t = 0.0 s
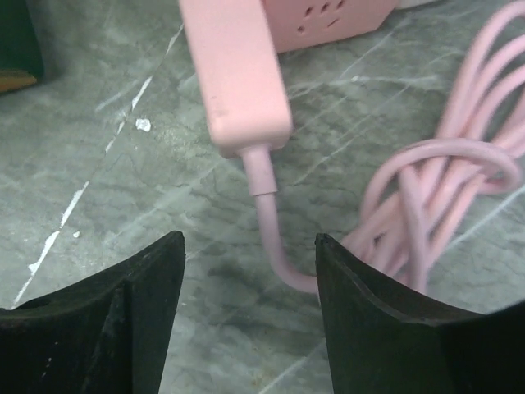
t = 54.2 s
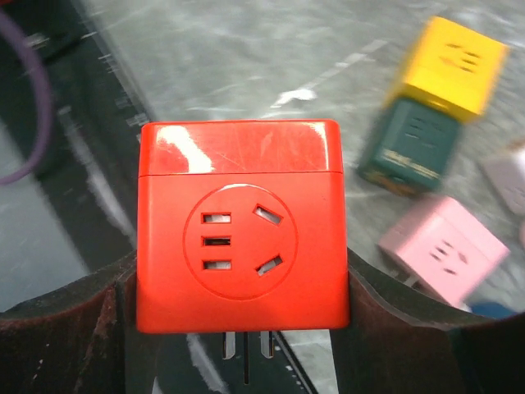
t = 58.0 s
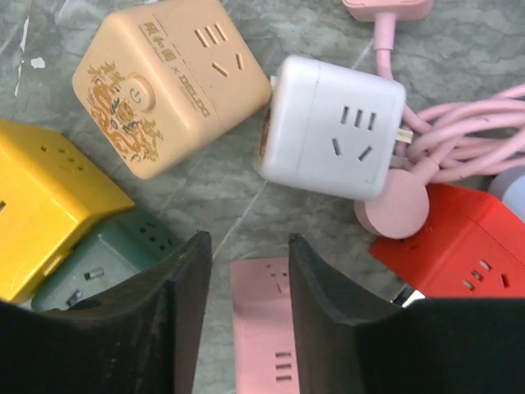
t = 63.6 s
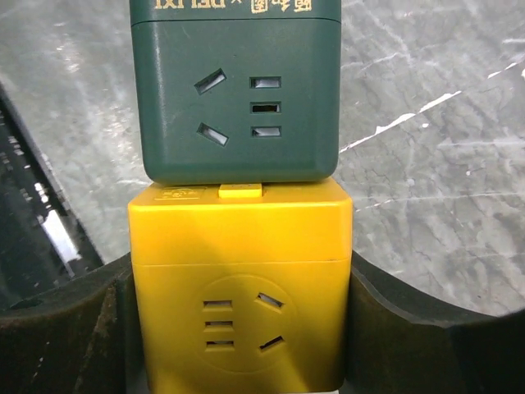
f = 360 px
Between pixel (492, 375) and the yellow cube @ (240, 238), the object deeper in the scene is the yellow cube @ (240, 238).
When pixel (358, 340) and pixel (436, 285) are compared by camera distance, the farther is pixel (436, 285).
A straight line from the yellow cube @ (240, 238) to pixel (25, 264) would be 6.6 in long.
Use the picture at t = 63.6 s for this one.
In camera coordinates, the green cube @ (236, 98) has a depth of 3.7 in.
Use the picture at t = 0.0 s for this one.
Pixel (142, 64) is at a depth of 6.6 in.
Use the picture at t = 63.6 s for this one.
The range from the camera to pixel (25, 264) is 7.8 in.
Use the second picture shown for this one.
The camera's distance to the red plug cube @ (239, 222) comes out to 3.8 in.
